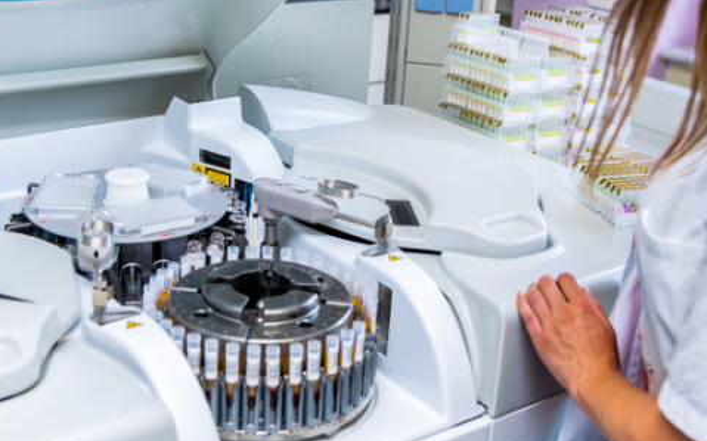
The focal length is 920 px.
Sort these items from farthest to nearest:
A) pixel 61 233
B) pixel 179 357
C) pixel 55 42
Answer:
pixel 55 42 > pixel 61 233 > pixel 179 357

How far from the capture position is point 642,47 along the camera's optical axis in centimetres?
82

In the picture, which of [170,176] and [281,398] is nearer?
[281,398]

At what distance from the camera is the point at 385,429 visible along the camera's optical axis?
1084 mm

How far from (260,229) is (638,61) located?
2.27 ft

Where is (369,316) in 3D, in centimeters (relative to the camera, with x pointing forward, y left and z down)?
(116, -2, 12)

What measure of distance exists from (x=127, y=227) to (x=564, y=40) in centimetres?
91

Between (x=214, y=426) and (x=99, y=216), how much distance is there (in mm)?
339

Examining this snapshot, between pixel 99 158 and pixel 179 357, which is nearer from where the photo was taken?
pixel 179 357

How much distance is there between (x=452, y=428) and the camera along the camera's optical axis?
111cm

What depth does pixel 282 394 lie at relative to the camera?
3.34 ft

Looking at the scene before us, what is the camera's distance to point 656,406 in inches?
34.8

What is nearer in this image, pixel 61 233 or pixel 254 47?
pixel 61 233

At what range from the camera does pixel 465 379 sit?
1.12m

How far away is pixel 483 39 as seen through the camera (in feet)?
5.46

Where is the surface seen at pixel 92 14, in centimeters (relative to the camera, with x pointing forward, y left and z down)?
(152, 44, -35)

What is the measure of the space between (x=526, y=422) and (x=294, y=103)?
0.75 m

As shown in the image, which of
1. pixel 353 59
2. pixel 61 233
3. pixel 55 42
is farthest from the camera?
pixel 353 59

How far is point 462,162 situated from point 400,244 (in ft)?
0.85

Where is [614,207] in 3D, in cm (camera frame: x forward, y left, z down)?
(138, -38, -2)

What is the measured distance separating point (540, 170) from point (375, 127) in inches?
11.5

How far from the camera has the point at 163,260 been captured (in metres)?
1.18

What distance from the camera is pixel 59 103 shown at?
1.56m
